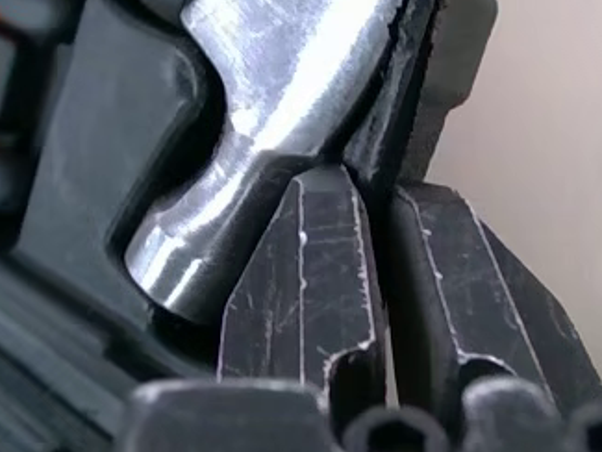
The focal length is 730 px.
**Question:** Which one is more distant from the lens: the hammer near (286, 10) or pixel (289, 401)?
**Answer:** The hammer near (286, 10).

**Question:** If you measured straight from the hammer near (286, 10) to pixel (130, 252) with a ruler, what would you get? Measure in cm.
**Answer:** Approximately 4.0 cm.

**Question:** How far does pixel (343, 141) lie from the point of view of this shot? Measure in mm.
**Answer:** Approximately 92 mm.

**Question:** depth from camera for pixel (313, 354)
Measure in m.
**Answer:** Approximately 0.058 m.

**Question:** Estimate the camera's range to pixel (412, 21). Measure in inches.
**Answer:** Approximately 3.4 in.

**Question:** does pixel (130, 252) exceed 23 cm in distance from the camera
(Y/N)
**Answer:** N.

